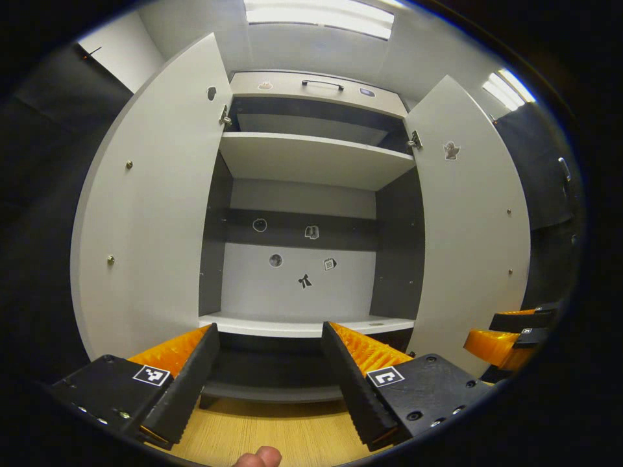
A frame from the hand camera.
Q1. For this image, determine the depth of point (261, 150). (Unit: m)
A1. roughly 0.402 m

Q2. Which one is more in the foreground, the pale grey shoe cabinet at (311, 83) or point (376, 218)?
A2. the pale grey shoe cabinet at (311, 83)

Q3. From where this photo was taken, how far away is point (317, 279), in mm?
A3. roughly 591 mm

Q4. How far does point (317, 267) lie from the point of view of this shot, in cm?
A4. roughly 59.2 cm

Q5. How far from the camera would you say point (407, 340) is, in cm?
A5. roughly 34.9 cm

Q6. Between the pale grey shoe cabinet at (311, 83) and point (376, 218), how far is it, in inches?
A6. roughly 18.4 in

